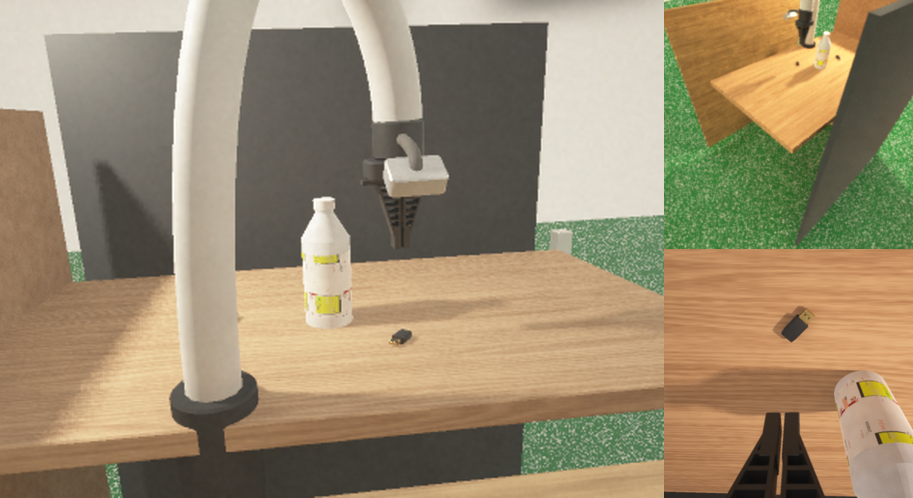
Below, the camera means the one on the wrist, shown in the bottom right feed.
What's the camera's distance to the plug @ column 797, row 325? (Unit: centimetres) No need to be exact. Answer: Approx. 21 centimetres.
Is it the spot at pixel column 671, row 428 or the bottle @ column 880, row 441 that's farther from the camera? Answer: The spot at pixel column 671, row 428.
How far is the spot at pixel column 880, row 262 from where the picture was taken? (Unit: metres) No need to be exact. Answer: Approx. 0.18 metres.
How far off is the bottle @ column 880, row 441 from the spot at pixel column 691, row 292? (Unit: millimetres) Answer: Approx. 229 millimetres.
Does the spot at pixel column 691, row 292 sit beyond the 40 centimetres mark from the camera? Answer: No.
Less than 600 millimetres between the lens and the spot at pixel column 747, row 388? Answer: Yes.
